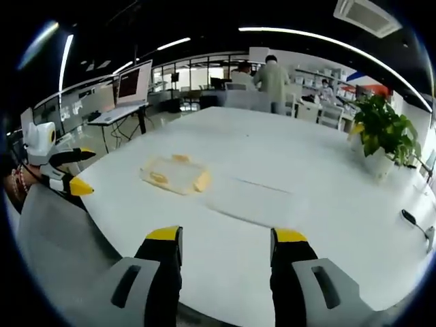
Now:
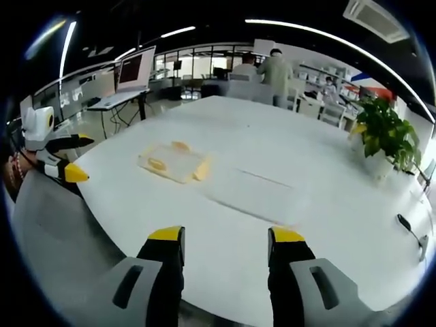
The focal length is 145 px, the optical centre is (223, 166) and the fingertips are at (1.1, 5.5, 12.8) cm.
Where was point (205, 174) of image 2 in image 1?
[206, 184]
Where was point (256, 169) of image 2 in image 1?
[255, 178]
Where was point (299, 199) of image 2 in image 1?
[298, 204]
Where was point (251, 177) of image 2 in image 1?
[251, 186]
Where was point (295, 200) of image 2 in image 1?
[294, 205]
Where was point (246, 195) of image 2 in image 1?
[246, 204]
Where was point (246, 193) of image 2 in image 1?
[246, 201]
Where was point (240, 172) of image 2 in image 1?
[239, 182]
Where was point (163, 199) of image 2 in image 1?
[165, 210]
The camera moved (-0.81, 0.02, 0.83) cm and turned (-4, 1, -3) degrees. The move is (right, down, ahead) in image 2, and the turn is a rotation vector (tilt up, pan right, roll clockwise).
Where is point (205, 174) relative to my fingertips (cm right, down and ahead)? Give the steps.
Same point in image 1: (206, 184)
Lens distortion: small
Corrected for the turn = (206, 184) rotated by (4, -1, 3) degrees = (203, 173)
Parallax in x = 203 − 205 = -2 px, too small to triangulate
Depth ≈ 33.3 cm
Right of the camera = (x − centre x) × depth / focal length = (205 − 223) × 33.3 / 145 = -4.1 cm
Down from the camera = (y − centre y) × depth / focal length = (174 − 166) × 33.3 / 145 = 1.8 cm
From the fingertips = (right, down, depth) − fingertips = (-4.1, 1.8, 33.3) − (1.1, 5.5, 12.8) = (-5.2, -3.7, 20.5) cm
Between the fingers? no
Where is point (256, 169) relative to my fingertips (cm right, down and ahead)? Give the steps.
Same point in image 1: (255, 178)
Lens distortion: small
Corrected for the turn = (255, 178) rotated by (4, -1, 3) degrees = (252, 169)
Parallax in x = 252 − 256 = -4 px, too small to triangulate
Depth ≈ 35.4 cm
Right of the camera ≈ 8.3 cm
Down from the camera ≈ 1.0 cm
From the fingertips = (right, down, depth) − fingertips = (8.3, 1.0, 35.4) − (1.1, 5.5, 12.8) = (7.2, -4.5, 22.6) cm
Between the fingers? no
